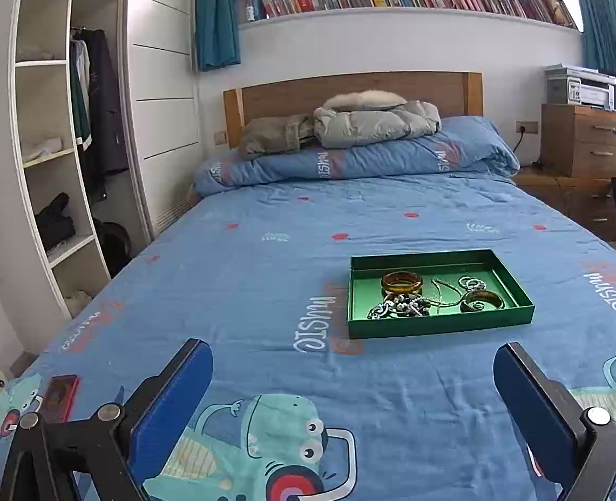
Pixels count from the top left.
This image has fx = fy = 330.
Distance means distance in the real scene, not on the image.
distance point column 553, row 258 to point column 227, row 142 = 1.917 meters.
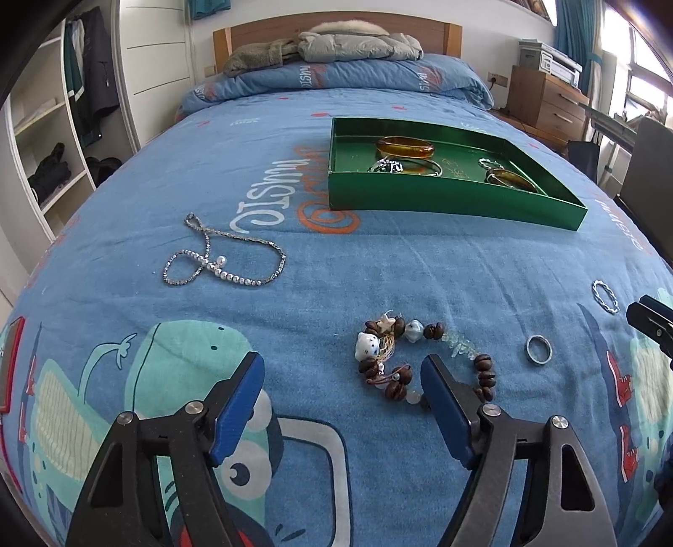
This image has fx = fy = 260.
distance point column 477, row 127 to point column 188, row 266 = 0.697 meters.
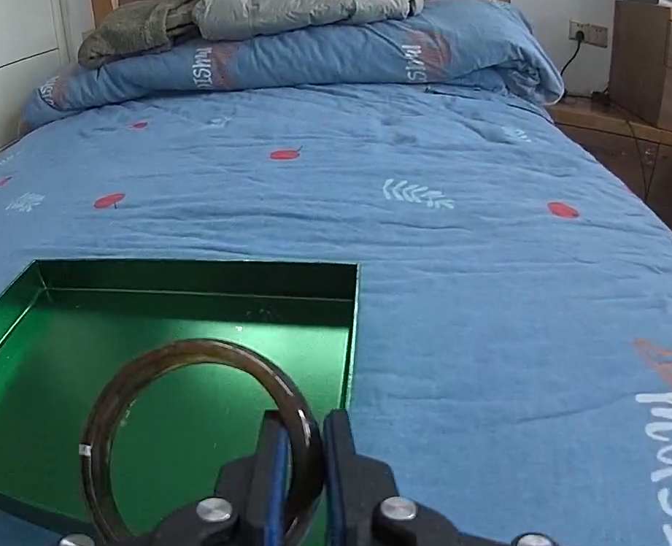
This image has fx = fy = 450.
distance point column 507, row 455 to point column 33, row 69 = 1.930 meters.
